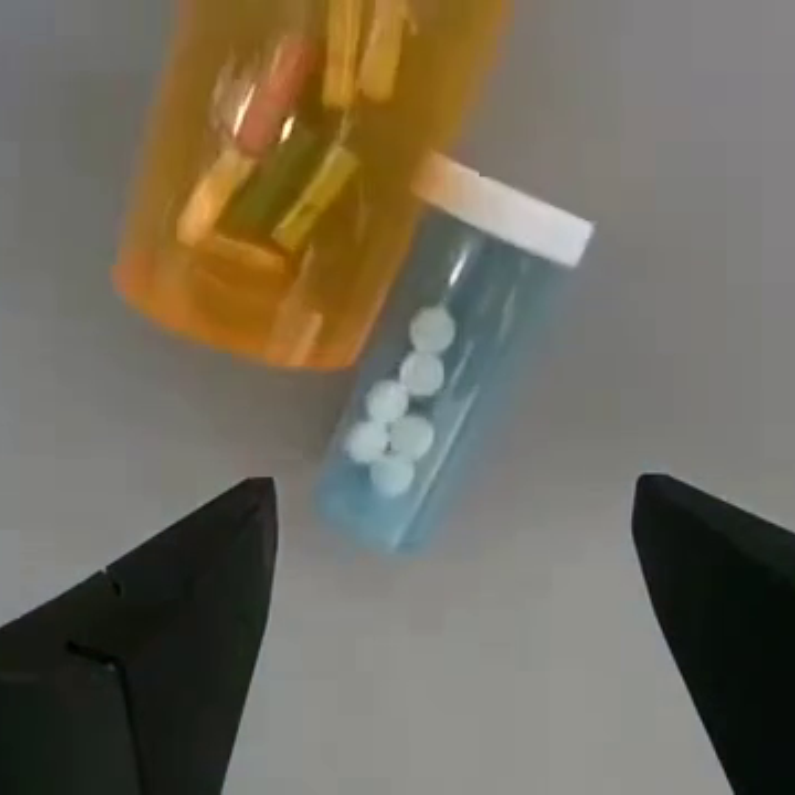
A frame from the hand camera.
On a slide of this picture viewed from its printed side, which way from the orange bottle near (292, 164) is the blue bottle near (427, 378), right or left?
Answer:
right
If the robot grabbed the blue bottle near (427, 378) when it meant to grab the orange bottle near (292, 164), did it err to the right or left?
Answer:
right
